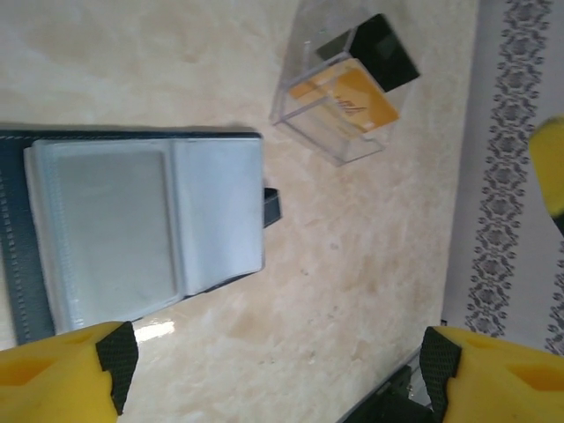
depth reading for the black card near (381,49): 25.7 centimeters.
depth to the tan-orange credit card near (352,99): 27.5 centimeters.
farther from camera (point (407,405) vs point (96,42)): Point (407,405).
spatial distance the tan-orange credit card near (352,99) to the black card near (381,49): 4.0 centimeters.
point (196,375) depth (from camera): 23.8 centimeters.
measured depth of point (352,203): 37.0 centimeters.
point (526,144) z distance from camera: 62.7 centimeters.
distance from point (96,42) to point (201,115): 6.8 centimeters.
